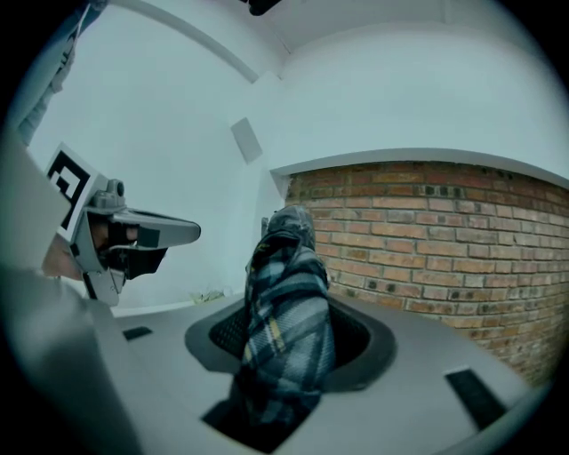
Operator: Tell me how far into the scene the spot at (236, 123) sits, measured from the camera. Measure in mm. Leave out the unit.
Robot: 595
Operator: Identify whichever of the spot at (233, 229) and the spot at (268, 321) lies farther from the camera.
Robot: spot at (233, 229)
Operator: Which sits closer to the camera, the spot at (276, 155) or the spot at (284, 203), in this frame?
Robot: spot at (276, 155)
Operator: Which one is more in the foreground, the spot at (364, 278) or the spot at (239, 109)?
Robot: spot at (364, 278)
